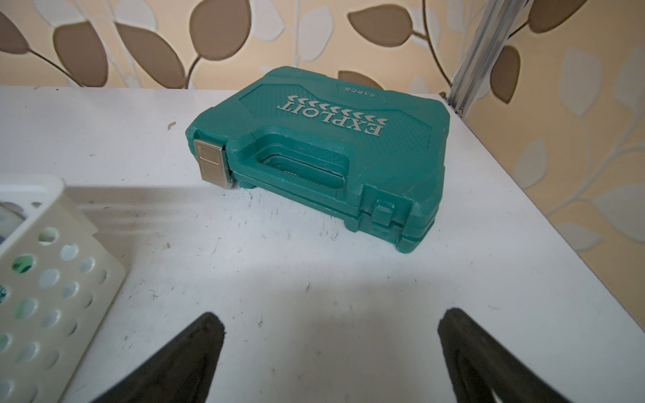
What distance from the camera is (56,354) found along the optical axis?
0.393 feet

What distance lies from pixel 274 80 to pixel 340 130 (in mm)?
137

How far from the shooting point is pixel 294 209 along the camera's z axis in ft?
0.74

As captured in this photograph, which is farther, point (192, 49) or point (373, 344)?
point (192, 49)

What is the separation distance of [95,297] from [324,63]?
0.39 metres

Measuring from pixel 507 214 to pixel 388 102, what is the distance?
177 millimetres

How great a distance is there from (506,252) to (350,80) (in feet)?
1.10

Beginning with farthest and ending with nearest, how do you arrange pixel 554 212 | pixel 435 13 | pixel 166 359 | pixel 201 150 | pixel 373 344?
1. pixel 435 13
2. pixel 554 212
3. pixel 201 150
4. pixel 373 344
5. pixel 166 359

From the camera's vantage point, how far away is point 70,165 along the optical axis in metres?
0.25

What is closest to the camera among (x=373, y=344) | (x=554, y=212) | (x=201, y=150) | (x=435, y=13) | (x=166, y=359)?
(x=166, y=359)

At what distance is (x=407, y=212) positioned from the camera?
0.17m

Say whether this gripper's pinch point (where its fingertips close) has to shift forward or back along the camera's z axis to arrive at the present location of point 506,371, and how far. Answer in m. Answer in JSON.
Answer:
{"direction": "back", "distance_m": 0.031}

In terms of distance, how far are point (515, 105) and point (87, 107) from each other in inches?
25.51

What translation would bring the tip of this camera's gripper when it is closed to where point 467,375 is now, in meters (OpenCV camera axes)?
(0.046, 0.008, -0.013)

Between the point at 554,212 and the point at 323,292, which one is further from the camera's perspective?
the point at 554,212

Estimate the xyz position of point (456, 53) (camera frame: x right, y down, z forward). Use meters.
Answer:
(0.236, -0.242, 0.402)

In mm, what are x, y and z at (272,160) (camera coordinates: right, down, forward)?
(-53, -37, 230)

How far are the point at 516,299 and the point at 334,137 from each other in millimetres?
200

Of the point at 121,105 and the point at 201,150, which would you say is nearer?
the point at 201,150

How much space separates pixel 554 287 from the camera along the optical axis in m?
0.19

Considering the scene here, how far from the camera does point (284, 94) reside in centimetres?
27.2

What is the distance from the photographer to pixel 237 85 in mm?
383

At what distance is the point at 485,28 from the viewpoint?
0.37 meters

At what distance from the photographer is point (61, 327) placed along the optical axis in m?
0.12

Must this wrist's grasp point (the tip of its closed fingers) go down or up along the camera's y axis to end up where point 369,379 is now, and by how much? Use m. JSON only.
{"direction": "down", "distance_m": 0.056}

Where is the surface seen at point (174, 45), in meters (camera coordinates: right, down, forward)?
(-0.227, -0.217, 0.342)

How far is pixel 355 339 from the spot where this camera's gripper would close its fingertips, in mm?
76
